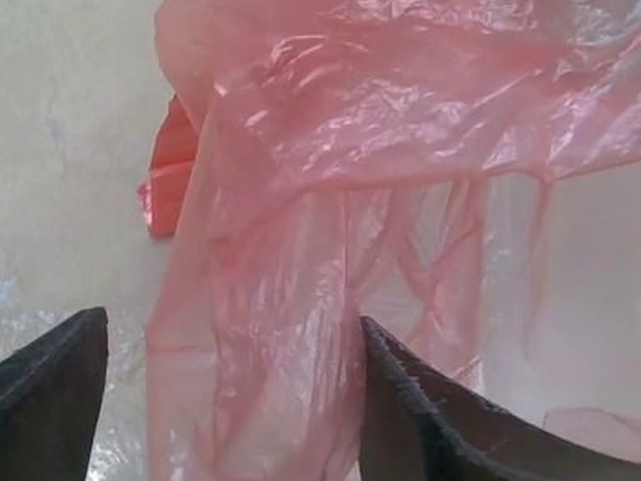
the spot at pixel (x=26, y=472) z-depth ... 93 mm
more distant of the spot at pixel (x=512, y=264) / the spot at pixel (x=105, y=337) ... the spot at pixel (x=512, y=264)
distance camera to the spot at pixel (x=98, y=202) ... 342 mm
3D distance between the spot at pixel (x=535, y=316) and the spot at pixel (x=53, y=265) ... 257 mm
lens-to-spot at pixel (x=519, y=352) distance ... 340 mm
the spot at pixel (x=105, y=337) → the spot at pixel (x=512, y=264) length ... 252 mm
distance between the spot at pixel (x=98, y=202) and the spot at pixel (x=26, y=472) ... 267 mm
